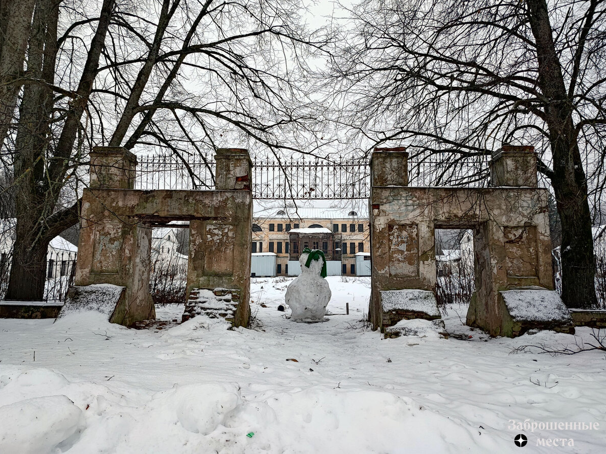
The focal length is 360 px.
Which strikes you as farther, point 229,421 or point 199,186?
point 199,186

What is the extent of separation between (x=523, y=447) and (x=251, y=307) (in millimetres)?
9257

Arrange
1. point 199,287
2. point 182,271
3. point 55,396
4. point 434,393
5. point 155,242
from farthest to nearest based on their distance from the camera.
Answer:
point 155,242 → point 182,271 → point 199,287 → point 434,393 → point 55,396

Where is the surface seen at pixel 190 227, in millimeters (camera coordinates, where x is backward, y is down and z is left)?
(-6823, 0, 2136)

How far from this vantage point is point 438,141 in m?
7.69

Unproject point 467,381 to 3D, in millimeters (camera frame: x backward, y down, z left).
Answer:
(-3715, 1596, -1695)

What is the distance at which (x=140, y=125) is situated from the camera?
9061mm

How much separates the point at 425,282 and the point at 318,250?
375 cm

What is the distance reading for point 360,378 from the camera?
382 centimetres

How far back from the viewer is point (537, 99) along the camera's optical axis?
567 centimetres

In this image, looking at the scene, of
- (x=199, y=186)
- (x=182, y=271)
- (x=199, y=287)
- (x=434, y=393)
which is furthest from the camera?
(x=182, y=271)

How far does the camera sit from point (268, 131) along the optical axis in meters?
9.10

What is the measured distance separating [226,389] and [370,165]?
5.56m

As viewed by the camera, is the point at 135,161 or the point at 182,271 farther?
the point at 182,271

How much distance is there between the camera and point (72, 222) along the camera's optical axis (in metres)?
7.80

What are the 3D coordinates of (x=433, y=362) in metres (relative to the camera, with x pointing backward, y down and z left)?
(-4.47, 1.69, -1.62)

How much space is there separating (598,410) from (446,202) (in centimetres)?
409

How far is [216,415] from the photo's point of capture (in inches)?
95.8

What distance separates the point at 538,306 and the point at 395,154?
11.7 feet

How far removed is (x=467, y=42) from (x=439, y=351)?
5.72 m

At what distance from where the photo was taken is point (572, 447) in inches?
94.2

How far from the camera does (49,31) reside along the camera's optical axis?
7051 millimetres

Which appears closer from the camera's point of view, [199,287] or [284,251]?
[199,287]
